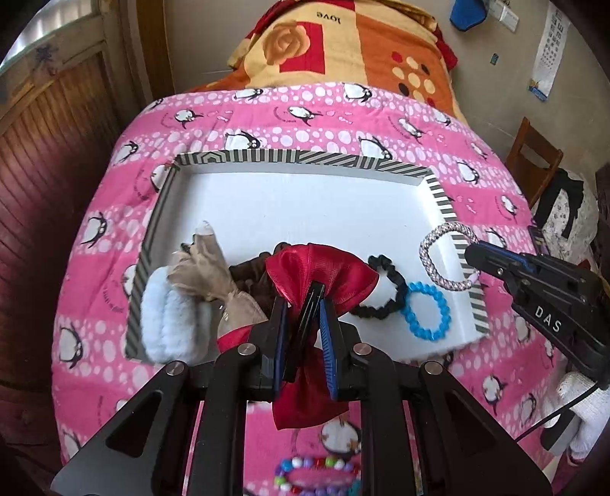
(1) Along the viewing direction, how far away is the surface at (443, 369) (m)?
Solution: 0.064 meters
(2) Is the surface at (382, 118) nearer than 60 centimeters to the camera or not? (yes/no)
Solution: yes
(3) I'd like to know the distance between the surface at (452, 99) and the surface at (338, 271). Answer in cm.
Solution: 58.0 centimeters
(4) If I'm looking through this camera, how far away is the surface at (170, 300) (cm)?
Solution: 15.0 centimeters
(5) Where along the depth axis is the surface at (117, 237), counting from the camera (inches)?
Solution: 8.0 inches
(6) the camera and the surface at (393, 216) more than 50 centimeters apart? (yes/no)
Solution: no
